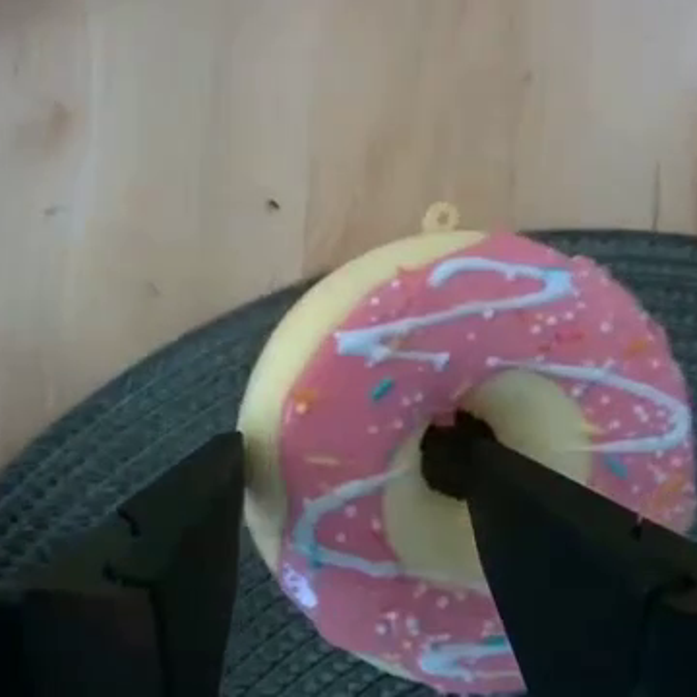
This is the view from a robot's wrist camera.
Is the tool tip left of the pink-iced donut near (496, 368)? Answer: yep
